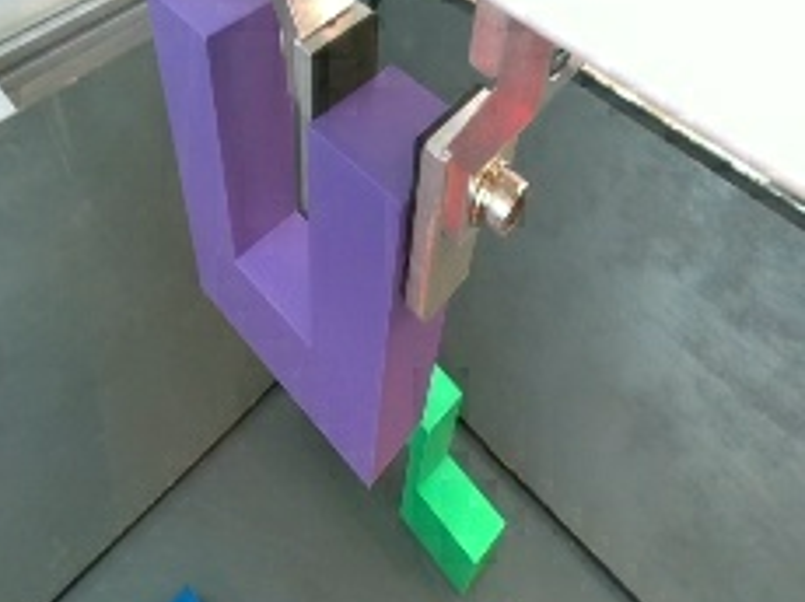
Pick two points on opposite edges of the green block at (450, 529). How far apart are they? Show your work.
Actual size ≈ 4.8 cm
Edges: (427, 549), (484, 502)
Apparent size = √((484 - 427)² + (549 - 502)²) = 74 px
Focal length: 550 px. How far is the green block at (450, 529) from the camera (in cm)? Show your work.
Distance from the camera = focal length · actual size / apparent size = 550 · 4.8 / 74 = 35.7 cm
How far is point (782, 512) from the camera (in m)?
0.29
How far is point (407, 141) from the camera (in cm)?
13.7
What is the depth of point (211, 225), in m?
0.21
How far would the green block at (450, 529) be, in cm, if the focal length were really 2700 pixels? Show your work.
Distance from the camera = focal length · actual size / apparent size = 2700 · 4.8 / 74 = 175.1 cm
